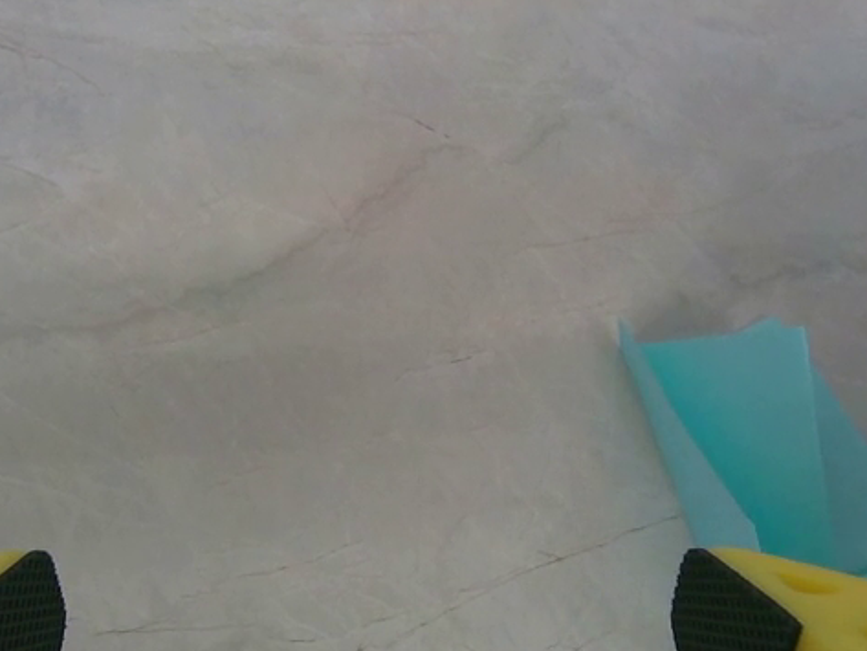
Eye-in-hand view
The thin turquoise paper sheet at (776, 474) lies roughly 23.1 centimeters from the fingertips.
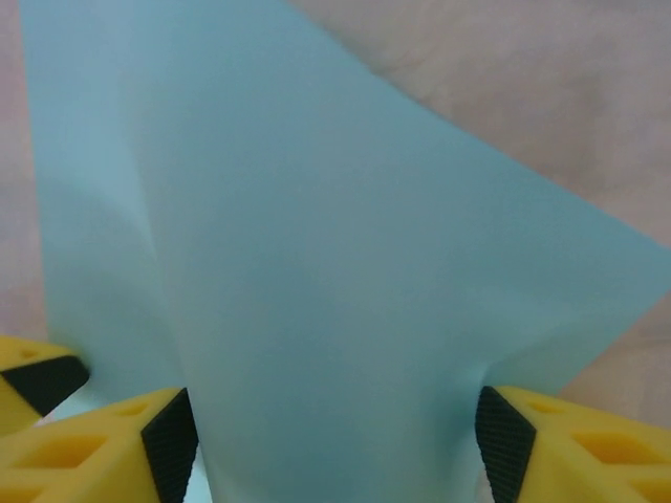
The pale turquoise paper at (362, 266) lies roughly 3.2 centimeters from the fingertips.
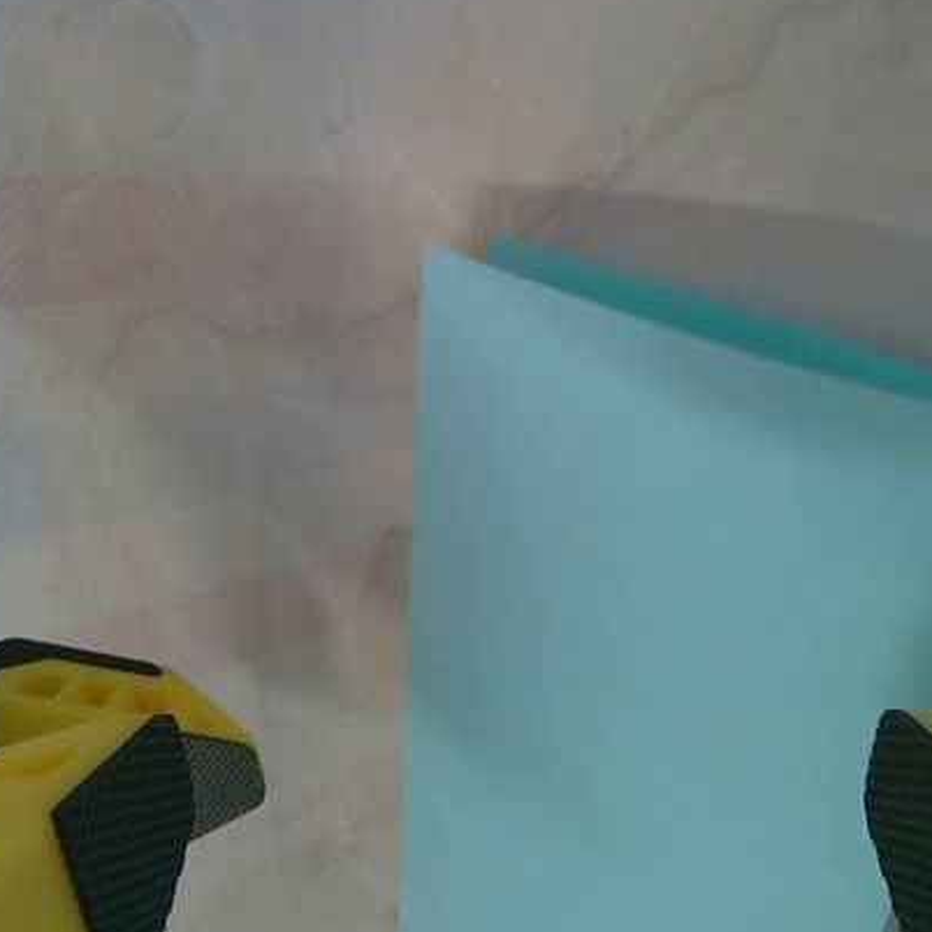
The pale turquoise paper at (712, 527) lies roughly 4.6 centimeters from the fingertips.
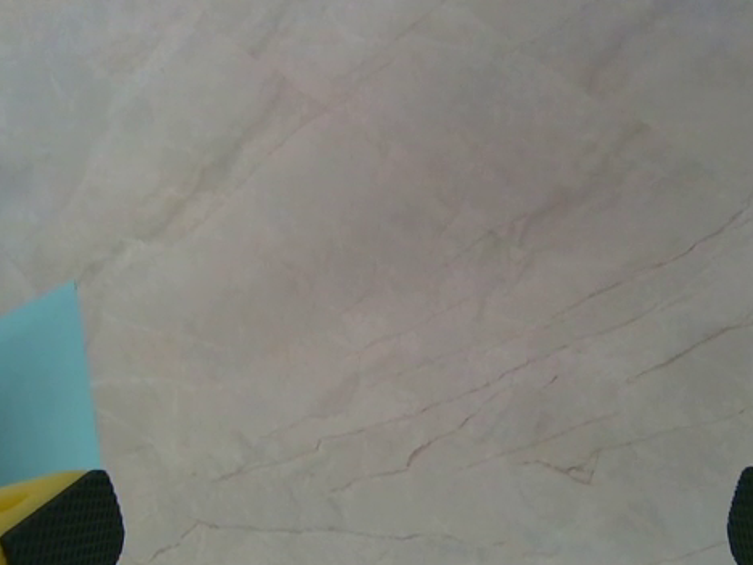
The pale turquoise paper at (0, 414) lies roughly 28.0 centimeters from the fingertips.
